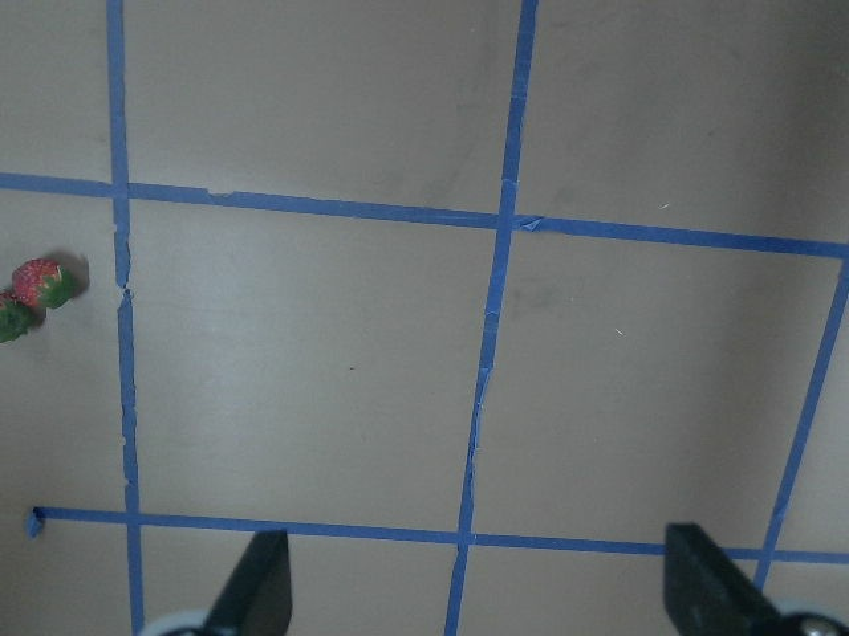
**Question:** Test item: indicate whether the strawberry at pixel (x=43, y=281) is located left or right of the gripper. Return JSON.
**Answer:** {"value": "left"}

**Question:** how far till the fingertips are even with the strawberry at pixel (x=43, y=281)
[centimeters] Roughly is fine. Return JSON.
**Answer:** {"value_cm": 22}

